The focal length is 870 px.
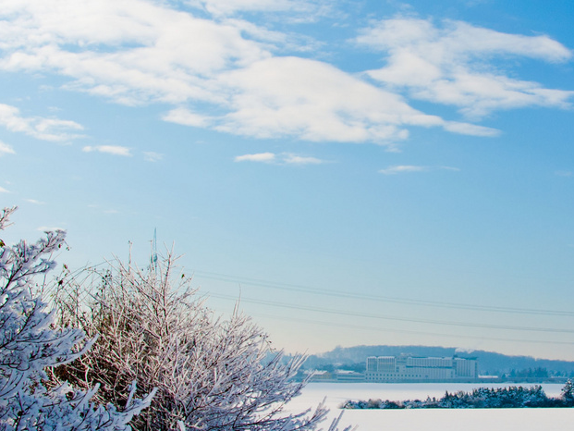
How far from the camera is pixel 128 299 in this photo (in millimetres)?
8818

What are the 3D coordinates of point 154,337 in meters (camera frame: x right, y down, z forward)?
(-1.20, 1.13, 8.31)

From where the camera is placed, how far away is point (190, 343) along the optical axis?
8345 millimetres

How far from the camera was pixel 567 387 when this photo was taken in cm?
5656

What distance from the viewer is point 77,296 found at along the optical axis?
9.82m

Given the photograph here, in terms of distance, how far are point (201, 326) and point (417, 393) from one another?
61.9m

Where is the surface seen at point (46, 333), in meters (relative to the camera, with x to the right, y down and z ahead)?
(-1.01, 0.51, 3.88)

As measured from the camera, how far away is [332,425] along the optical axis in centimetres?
799

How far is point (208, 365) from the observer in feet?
26.1

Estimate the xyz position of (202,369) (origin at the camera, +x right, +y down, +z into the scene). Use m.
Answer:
(-0.71, 1.36, 7.79)

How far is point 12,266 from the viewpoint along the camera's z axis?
4174 mm

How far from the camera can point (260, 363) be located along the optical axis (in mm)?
8082

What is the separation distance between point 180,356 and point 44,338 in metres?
3.99

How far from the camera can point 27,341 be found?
12.5 ft
